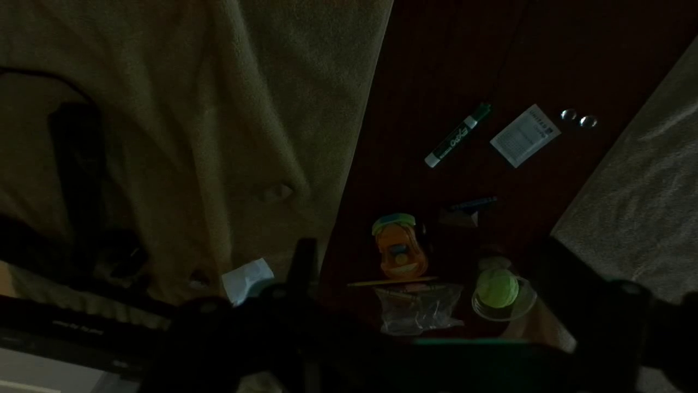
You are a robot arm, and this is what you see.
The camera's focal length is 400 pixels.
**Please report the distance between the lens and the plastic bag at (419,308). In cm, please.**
73.7 cm, roughly.

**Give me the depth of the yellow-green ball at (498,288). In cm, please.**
About 61.2 cm.

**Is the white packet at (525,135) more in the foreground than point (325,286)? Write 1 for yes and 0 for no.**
1

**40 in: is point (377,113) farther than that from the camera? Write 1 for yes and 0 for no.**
0

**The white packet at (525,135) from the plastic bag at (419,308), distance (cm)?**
The distance is about 35.5 cm.

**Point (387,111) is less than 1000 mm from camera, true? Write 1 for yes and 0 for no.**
1

